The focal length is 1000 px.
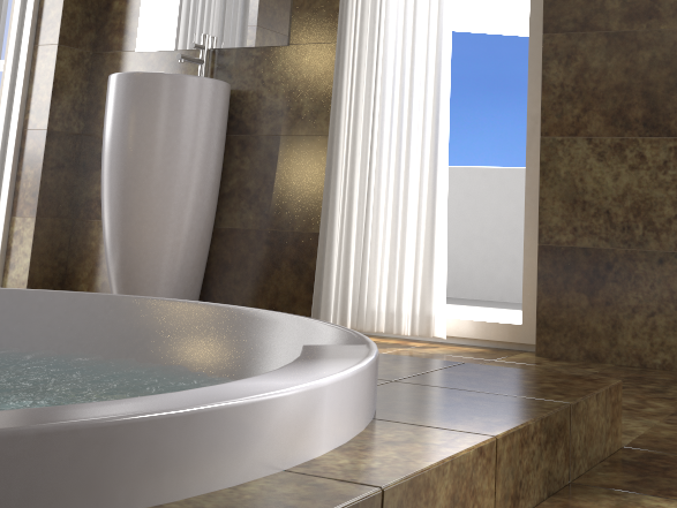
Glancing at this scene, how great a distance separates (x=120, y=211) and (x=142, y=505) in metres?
2.75

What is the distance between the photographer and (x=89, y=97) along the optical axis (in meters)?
4.39

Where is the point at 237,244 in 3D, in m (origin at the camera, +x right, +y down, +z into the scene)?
(-0.39, -0.04, 3.99)

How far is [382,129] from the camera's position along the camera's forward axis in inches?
143

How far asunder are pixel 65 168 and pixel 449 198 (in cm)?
271

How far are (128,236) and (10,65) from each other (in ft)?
3.64

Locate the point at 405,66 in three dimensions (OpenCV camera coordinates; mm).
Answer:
(237, -667, 3576)

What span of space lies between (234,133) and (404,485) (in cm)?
292

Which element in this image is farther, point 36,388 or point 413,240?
point 413,240

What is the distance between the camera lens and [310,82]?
151 inches

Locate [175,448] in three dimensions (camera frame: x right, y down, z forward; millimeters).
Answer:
(-159, 186, 1093)

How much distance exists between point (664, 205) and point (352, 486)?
7.40ft

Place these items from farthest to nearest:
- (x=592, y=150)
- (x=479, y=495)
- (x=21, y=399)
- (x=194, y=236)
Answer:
1. (x=194, y=236)
2. (x=592, y=150)
3. (x=21, y=399)
4. (x=479, y=495)

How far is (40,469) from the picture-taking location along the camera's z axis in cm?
100

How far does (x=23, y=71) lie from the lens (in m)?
4.27

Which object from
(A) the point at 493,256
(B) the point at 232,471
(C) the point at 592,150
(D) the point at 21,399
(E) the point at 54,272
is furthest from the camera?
(A) the point at 493,256

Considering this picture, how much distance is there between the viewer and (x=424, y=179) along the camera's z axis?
11.6 feet

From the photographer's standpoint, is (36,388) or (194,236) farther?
(194,236)

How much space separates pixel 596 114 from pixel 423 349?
3.16ft

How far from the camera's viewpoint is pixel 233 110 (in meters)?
4.00

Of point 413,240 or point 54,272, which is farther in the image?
point 54,272

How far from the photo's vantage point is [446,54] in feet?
11.6

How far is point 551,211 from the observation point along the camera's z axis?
3.34m
